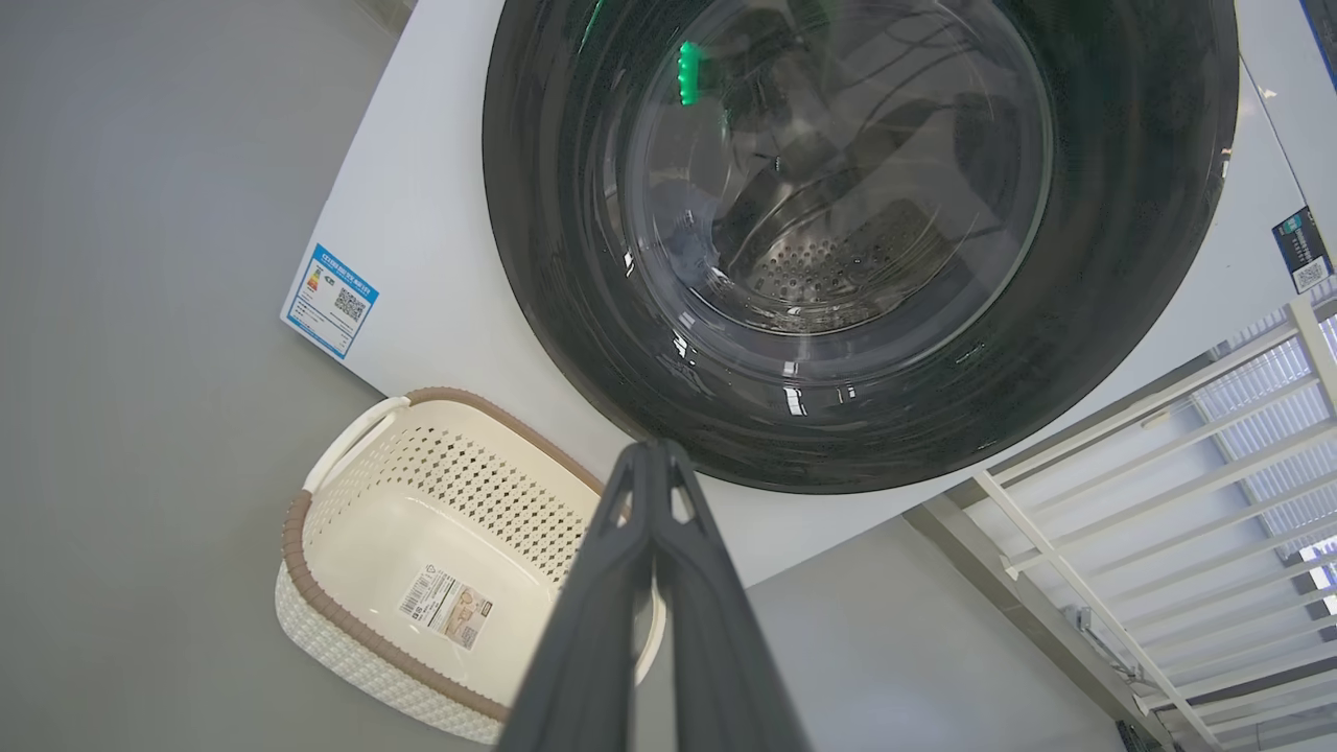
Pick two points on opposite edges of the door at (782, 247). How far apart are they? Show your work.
Real span ≈ 45.5 cm
Edges: (497, 247), (1198, 247)
Span in the image = 1198 - 497 = 701 px
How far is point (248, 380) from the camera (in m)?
0.449
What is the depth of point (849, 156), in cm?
35.7
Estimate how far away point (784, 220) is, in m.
0.391
